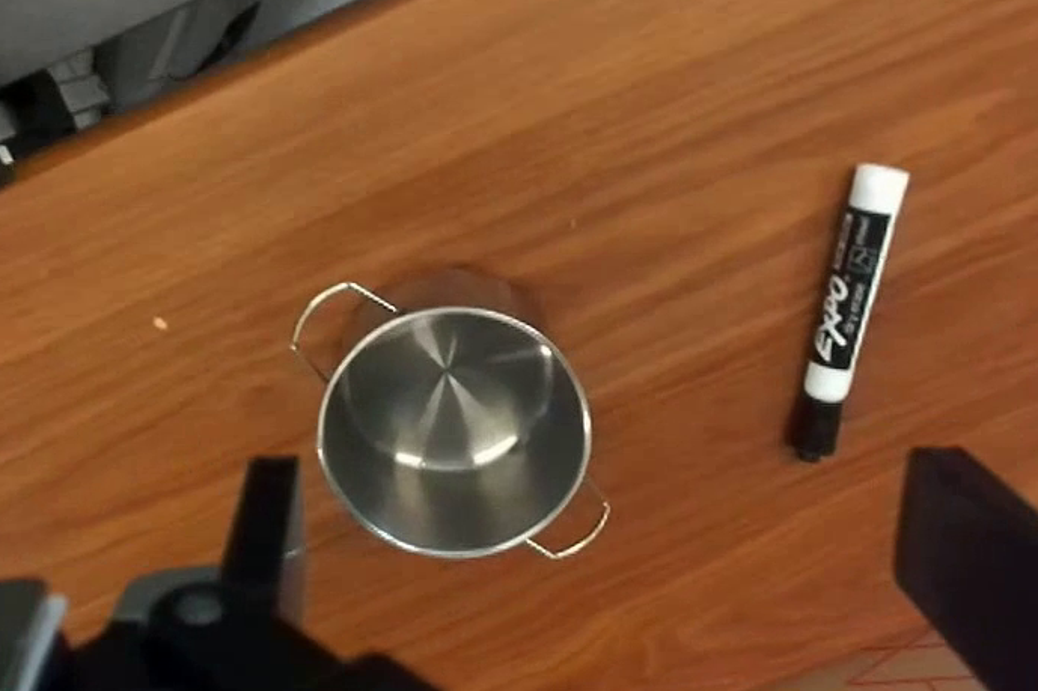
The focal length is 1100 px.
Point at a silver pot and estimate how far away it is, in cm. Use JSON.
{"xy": [454, 431], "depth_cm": 46.0}
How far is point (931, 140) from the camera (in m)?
0.43
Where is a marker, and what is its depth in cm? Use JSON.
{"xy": [850, 288], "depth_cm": 43.8}
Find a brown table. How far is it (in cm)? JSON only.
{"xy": [731, 47], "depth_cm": 41.6}
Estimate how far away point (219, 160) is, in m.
0.43
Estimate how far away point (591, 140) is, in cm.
42.7
